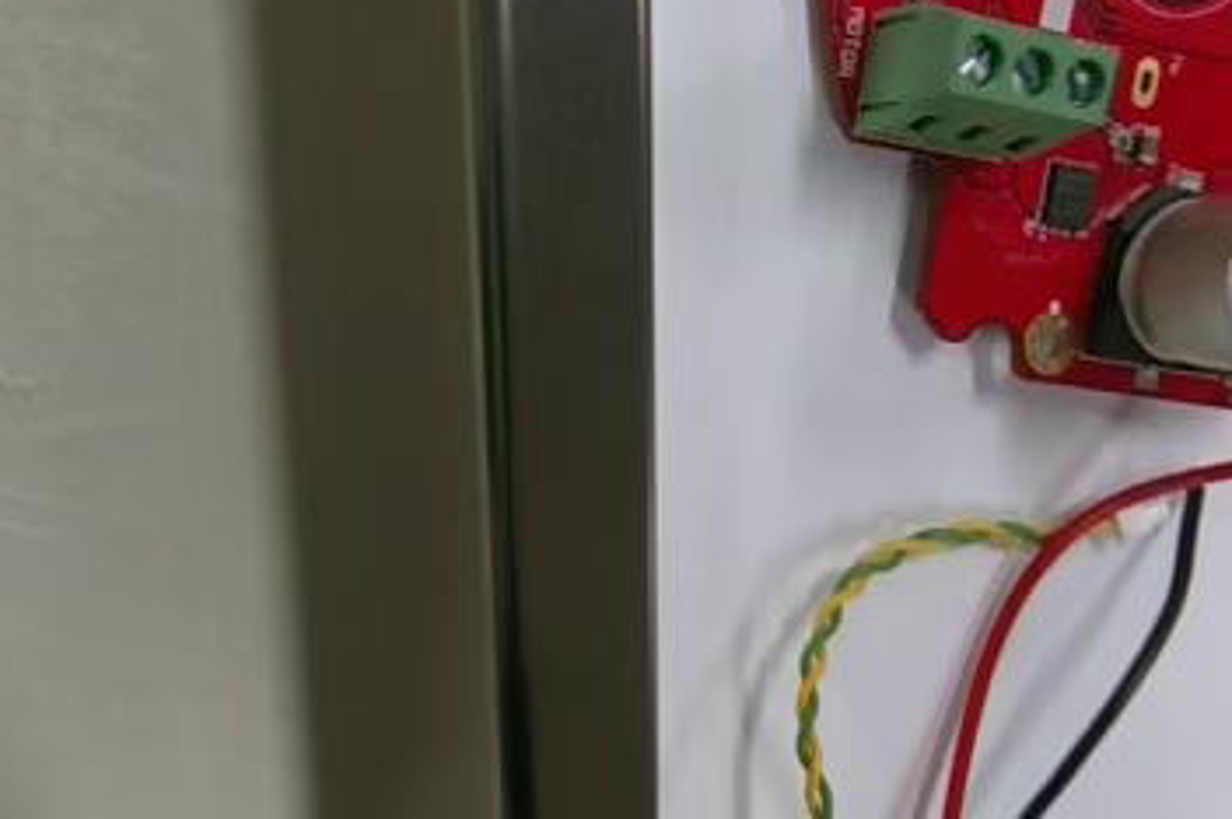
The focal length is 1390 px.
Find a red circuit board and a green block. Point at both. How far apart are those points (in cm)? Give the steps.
Red circuit board: at (1205, 92), depth: about 14.0 cm
Green block: at (925, 78), depth: about 12.1 cm
Gap across the image: about 3.5 cm
Depth gap = 14.0 - 12.1 = 1.9 cm
Distance = sqrt(gap across the image^2 + depth gap^2) = sqrt(3.5^2 + 1.9^2) = 4.0 cm
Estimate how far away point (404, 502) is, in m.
0.12
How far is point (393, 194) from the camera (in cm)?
11.2
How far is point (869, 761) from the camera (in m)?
0.15
